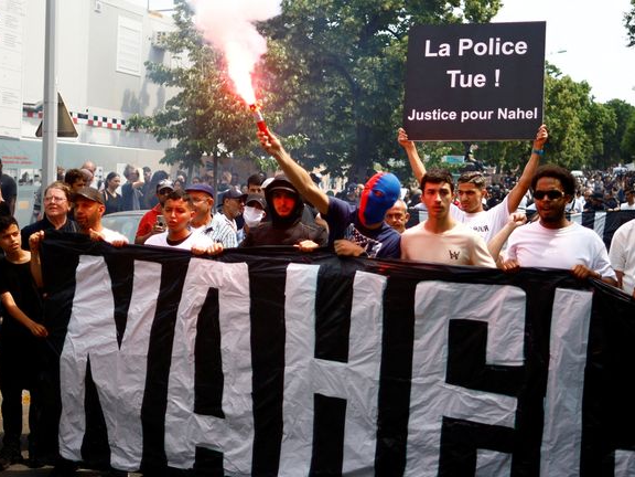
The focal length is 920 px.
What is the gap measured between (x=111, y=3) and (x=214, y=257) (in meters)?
14.5

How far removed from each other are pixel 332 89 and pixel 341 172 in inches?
202

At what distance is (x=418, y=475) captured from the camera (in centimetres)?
475

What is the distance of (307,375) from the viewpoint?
5.08 m

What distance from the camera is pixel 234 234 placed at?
25.0 feet

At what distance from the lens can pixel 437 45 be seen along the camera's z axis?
26.2 ft

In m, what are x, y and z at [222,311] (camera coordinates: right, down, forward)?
(-0.56, 0.43, 5.39)

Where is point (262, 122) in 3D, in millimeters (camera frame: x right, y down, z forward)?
(-276, -589, 4684)

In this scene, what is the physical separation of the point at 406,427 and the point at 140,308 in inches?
71.3

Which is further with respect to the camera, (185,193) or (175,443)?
(185,193)

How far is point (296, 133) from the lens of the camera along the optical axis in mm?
33064

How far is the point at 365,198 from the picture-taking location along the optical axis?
17.7 feet

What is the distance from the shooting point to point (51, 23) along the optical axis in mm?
10984

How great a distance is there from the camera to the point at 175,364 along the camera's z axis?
17.9ft

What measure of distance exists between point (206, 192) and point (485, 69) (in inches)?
103

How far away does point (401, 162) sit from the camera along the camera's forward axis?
3765 centimetres

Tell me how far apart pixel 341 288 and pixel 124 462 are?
5.58 feet

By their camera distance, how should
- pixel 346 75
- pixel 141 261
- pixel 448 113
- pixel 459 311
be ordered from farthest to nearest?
1. pixel 346 75
2. pixel 448 113
3. pixel 141 261
4. pixel 459 311

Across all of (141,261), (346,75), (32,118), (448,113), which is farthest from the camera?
(346,75)

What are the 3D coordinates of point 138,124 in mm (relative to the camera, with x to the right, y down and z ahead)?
(-4297, -2737, 22182)

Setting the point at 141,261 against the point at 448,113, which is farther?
the point at 448,113

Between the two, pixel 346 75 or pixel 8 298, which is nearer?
pixel 8 298

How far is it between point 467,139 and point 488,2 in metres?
33.3
